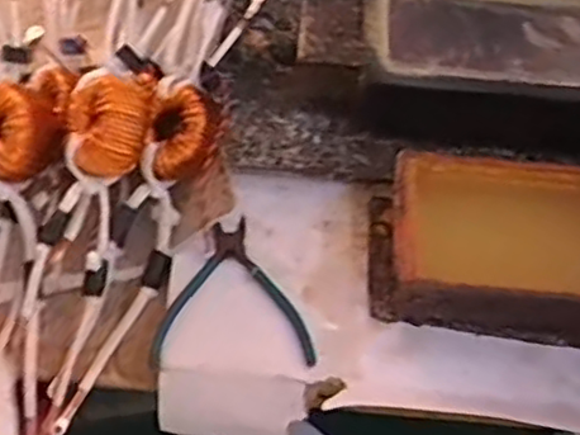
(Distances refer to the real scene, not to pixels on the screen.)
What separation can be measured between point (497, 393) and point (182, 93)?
344mm

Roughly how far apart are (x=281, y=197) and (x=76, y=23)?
27.7cm

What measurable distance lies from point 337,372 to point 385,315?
62 mm

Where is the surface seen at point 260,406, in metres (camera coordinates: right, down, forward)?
(-0.023, 0.144, 0.634)

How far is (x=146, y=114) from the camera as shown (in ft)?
2.123

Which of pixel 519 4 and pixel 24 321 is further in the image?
pixel 519 4

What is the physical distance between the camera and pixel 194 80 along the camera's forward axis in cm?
68.7

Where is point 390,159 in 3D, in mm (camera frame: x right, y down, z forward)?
(91, -53, 743)

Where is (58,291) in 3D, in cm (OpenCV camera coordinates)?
(-19.0, 6.0, 68.1)

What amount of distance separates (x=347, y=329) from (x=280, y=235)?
0.342 feet

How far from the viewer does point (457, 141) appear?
0.745m

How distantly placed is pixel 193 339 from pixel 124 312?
7.3cm

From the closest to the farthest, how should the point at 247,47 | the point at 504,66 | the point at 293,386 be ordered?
the point at 293,386 < the point at 504,66 < the point at 247,47

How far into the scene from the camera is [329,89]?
74.5 cm

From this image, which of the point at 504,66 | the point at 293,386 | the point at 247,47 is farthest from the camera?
the point at 247,47

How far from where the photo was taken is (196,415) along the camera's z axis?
2.095ft

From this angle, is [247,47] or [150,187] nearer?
[150,187]

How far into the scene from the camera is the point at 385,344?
64.8 cm

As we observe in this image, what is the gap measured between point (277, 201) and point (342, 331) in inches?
5.35

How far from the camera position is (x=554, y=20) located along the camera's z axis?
73.0 centimetres

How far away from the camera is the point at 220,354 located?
0.630 m

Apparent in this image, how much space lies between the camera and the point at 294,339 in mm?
647

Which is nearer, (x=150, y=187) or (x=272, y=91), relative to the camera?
(x=150, y=187)
